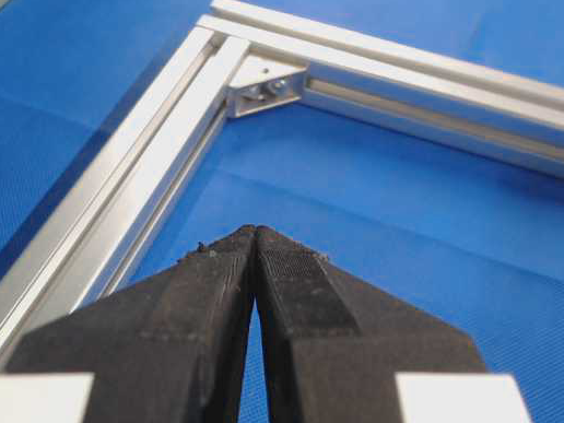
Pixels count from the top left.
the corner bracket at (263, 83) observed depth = 13 inches
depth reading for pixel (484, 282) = 11 inches
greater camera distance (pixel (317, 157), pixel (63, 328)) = pixel (317, 157)
